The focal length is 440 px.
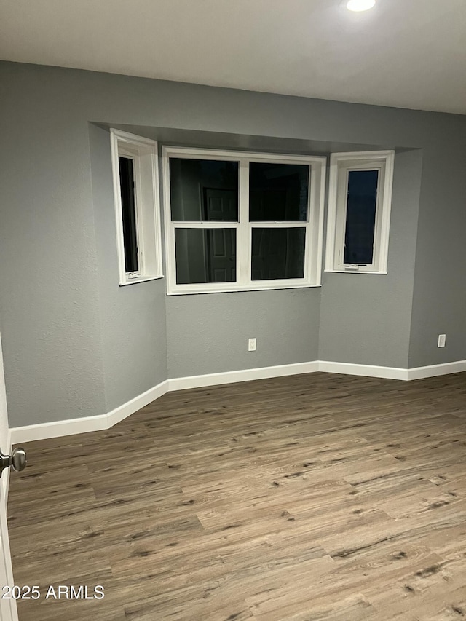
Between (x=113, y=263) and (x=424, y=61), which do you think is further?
(x=113, y=263)

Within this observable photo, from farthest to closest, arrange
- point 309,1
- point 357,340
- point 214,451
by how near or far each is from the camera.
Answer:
1. point 357,340
2. point 214,451
3. point 309,1

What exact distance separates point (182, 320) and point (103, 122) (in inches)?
69.1

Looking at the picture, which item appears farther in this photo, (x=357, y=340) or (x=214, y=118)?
(x=357, y=340)

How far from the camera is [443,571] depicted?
194cm

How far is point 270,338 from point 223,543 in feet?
7.86

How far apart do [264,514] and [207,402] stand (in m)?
1.55

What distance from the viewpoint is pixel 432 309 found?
4.28 metres

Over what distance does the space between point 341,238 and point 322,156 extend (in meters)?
0.82

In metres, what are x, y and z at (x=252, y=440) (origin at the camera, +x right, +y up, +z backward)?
(0.14, -0.93, -3.14)

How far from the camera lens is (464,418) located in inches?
137

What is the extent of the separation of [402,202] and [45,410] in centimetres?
349

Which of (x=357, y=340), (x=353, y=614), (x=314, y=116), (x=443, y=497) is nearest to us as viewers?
(x=353, y=614)

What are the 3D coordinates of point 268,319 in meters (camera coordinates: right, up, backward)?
(0.35, -0.09, -4.28)

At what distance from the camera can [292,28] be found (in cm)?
230

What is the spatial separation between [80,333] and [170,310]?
97 centimetres

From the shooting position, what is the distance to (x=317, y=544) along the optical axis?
6.91ft

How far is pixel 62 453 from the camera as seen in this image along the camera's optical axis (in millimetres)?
2951

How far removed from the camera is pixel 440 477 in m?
2.67

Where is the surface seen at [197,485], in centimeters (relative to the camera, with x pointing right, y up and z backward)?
(-21, -104, -259)

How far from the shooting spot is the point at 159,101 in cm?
307

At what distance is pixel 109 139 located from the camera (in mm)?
3104

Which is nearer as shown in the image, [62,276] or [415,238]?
[62,276]
